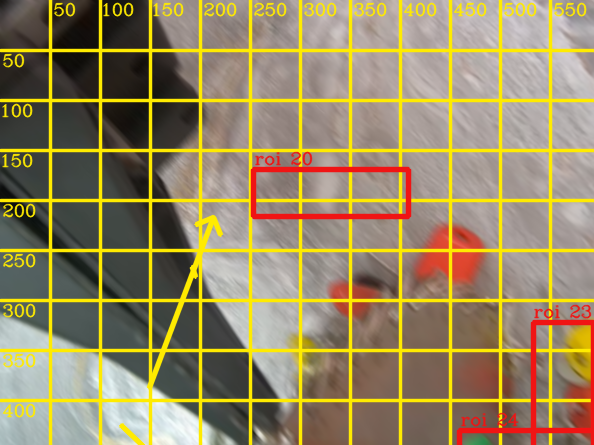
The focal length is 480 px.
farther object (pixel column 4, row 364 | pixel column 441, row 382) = pixel column 4, row 364
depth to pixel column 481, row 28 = 27cm
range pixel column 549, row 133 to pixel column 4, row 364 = 31cm
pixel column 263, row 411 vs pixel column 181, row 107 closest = pixel column 263, row 411
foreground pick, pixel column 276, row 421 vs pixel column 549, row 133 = pixel column 276, row 421
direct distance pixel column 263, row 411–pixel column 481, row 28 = 24cm
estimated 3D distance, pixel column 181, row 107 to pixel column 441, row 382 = 11cm
